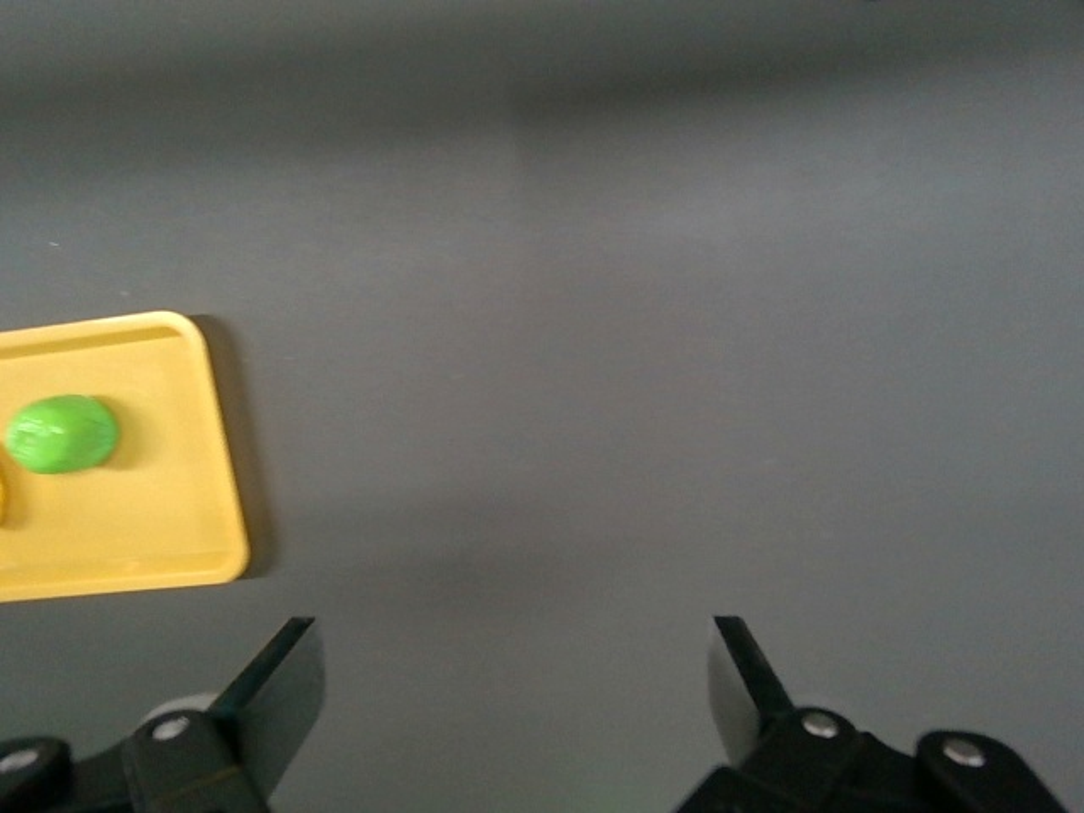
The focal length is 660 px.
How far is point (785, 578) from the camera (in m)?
0.604
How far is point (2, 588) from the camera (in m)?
0.666
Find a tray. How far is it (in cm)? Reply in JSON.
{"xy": [144, 520], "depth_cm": 65.8}
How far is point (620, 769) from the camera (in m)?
0.651
